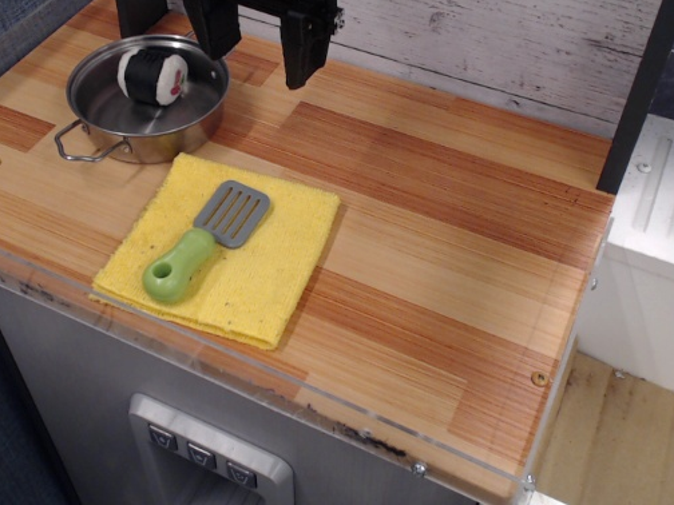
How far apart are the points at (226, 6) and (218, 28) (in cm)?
1.3
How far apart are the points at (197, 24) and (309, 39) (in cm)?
7.1
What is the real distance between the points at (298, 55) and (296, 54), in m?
0.002
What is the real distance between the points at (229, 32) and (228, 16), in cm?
1.0
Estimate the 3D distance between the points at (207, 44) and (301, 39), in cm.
6.9
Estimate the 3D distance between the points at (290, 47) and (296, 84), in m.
0.03
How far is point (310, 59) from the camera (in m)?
0.44
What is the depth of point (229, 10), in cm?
45.2
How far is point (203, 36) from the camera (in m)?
0.45
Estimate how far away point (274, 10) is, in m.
0.41
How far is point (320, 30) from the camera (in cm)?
40.6
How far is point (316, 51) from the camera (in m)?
0.44
